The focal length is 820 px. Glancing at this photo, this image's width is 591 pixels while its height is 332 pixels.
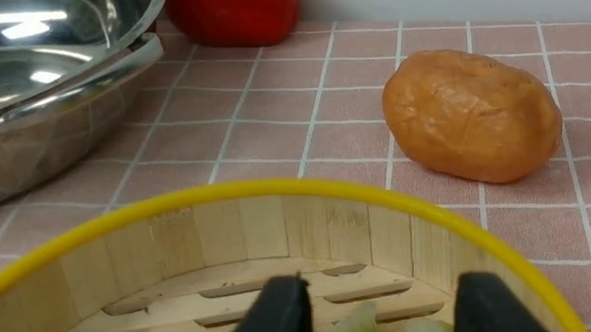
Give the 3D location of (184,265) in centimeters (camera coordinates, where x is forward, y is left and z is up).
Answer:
(35.6, 4.7, -4.2)

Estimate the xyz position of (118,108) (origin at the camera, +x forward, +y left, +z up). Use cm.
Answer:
(45.9, 9.8, 3.2)

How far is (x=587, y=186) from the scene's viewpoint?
16.05 inches

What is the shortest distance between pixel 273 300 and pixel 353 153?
0.354 meters

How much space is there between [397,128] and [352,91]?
9.4cm

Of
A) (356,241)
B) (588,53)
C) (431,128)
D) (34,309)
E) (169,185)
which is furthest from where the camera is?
(588,53)

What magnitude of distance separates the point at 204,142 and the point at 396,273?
182 millimetres

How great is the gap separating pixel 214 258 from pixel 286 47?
0.825 ft

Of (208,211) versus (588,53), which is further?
(588,53)

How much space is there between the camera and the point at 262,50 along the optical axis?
1.891 ft

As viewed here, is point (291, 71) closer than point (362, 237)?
No

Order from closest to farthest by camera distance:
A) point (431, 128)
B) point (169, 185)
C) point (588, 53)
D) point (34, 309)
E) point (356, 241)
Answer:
point (34, 309) → point (356, 241) → point (431, 128) → point (169, 185) → point (588, 53)

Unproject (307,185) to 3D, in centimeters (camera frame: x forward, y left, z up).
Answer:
(34.4, -0.5, -0.8)

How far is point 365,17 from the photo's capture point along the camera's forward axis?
0.606 meters

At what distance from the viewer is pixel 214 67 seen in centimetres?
56.2

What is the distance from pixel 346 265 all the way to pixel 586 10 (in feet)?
1.076

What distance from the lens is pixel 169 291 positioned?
0.350 m

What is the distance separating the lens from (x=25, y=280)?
311 mm

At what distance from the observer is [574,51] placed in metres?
0.524

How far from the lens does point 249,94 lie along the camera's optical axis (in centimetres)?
52.7

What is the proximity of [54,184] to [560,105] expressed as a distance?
29.2cm

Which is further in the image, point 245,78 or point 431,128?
point 245,78

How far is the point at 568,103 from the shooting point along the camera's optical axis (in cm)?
47.3
